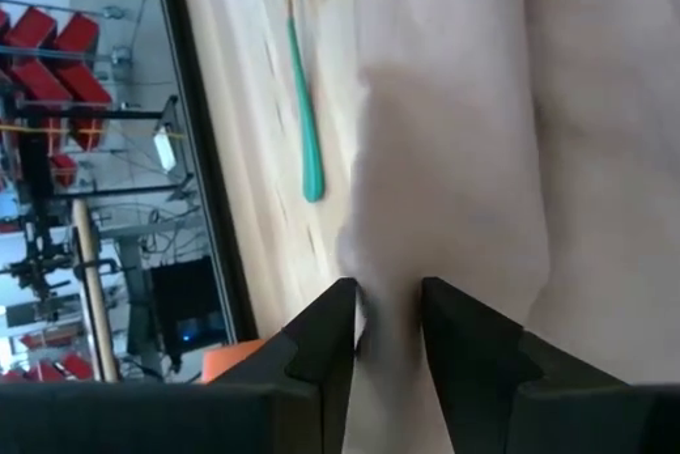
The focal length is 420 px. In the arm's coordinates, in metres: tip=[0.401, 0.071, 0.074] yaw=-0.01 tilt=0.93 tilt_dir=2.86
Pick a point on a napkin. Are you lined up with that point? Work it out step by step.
Napkin: pixel (389, 291)
Going straight down, the gripper lands at: (392, 296)
Offset right in the image ≈ -0.002 m
Offset up in the image ≈ 0.001 m
Image right, in the arm's axes = (cos(yaw), sin(yaw)) = (cos(-0.01), sin(-0.01)) = (1.000, -0.010)
Image up, in the arm's axes = (-sin(yaw), cos(yaw)) = (0.010, 1.000)
Move = offset right · image right + offset up · image up = -0.002 · (1.000, -0.010) + 0.001 · (0.010, 1.000) = (-0.002, 0.001) m
Goal = tip + move = (0.401, 0.071) + (-0.002, 0.001) = (0.399, 0.072) m
Length of the move = √((-0.002)² + 0.001²) = 0.002 m
Lined up (within 0.02 m)? 0.002 < 0.02, so yes
